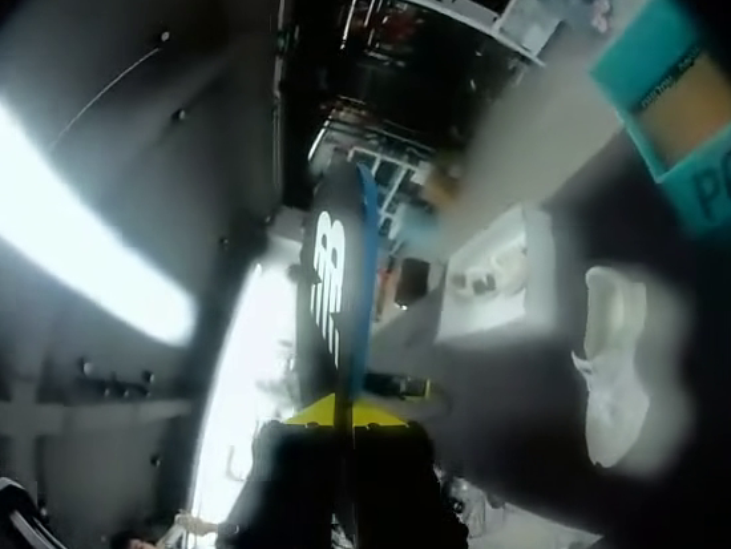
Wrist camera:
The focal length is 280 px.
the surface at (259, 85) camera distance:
273 cm
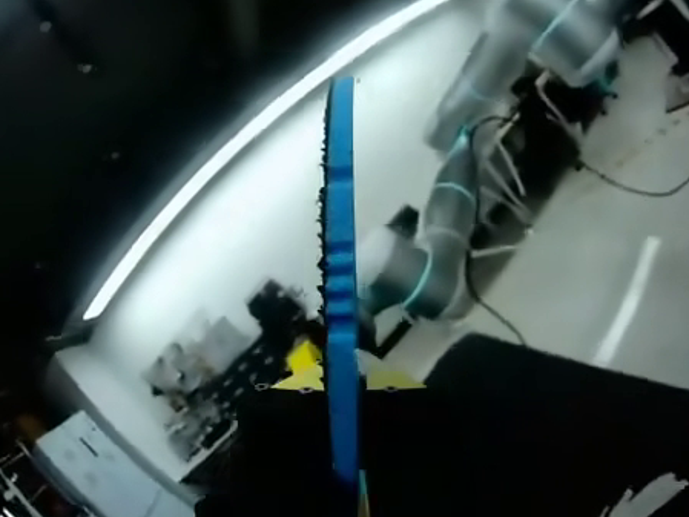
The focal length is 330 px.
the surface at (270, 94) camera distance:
263 cm
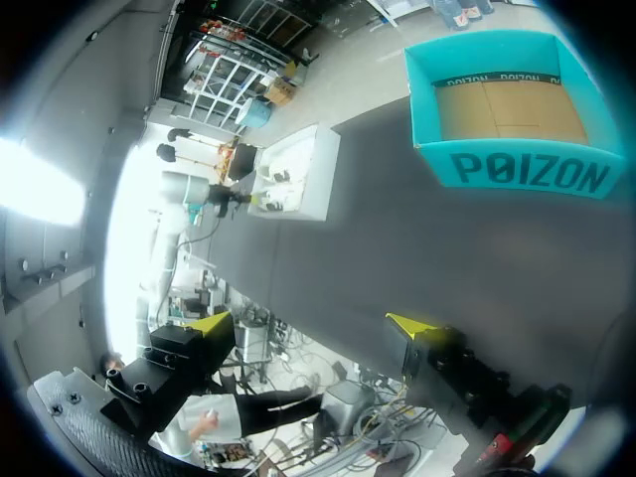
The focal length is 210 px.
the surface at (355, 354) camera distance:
46 cm
